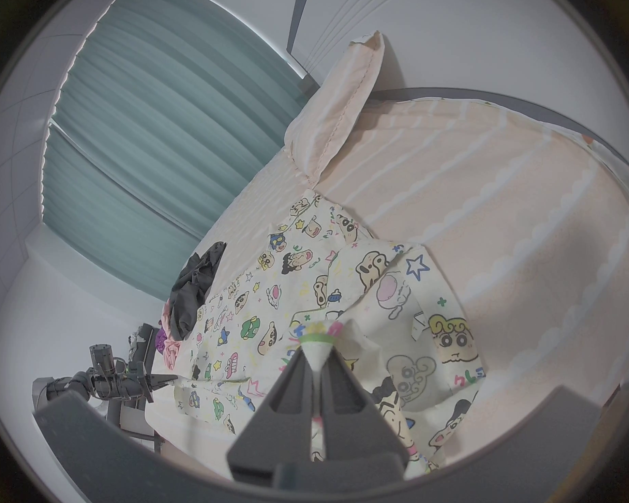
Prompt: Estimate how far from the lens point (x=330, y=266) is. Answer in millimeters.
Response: 237

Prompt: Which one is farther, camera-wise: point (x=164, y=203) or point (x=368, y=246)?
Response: point (x=164, y=203)

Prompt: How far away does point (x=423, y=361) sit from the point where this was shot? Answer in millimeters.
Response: 117

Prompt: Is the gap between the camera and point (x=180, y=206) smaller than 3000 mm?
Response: yes

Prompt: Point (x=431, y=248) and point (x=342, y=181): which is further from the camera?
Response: point (x=342, y=181)

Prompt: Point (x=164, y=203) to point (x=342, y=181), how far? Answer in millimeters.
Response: 1863

